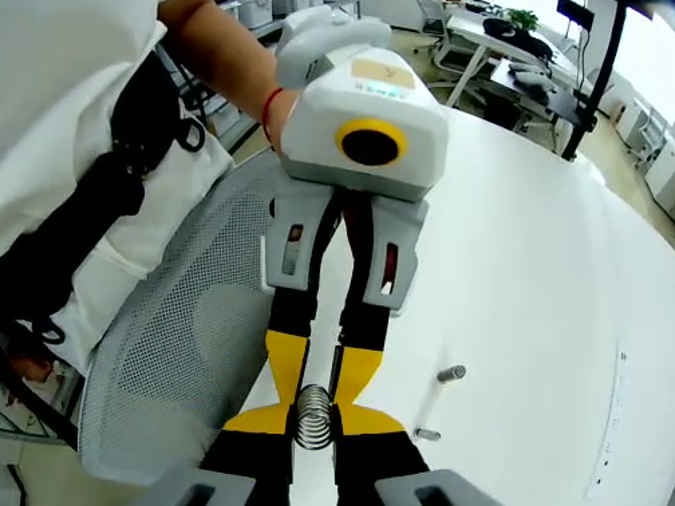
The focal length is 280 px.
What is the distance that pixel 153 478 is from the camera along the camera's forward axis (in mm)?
188

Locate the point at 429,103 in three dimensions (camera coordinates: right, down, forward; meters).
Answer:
(0.036, -0.058, 0.094)

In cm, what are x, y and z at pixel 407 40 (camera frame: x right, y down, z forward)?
(101.0, -289.7, 296.5)

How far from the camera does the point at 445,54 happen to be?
64.14 inches

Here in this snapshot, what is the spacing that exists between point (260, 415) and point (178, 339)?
9.43 inches

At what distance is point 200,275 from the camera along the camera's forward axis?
295 millimetres

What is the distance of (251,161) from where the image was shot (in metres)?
0.31

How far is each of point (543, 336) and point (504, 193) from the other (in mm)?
274

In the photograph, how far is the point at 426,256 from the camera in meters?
0.40

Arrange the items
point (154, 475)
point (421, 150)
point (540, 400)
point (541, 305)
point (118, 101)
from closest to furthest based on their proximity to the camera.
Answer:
1. point (421, 150)
2. point (118, 101)
3. point (154, 475)
4. point (540, 400)
5. point (541, 305)

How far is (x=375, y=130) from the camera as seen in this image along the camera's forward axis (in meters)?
0.10

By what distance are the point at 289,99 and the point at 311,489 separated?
390mm

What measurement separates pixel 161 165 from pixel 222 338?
0.708ft

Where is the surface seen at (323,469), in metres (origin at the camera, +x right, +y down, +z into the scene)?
(-0.011, 0.248, 0.256)

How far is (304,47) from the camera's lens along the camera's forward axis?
0.10 metres

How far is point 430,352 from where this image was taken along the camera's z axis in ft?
1.08

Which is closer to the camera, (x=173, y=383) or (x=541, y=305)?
(x=173, y=383)

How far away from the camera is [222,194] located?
29.7 centimetres

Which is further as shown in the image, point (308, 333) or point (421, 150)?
point (308, 333)

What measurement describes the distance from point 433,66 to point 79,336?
130.65 inches

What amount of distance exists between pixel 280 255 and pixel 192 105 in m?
1.64

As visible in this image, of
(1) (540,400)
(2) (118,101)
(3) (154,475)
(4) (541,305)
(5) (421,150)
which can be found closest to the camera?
(5) (421,150)

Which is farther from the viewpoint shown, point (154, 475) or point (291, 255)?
point (154, 475)
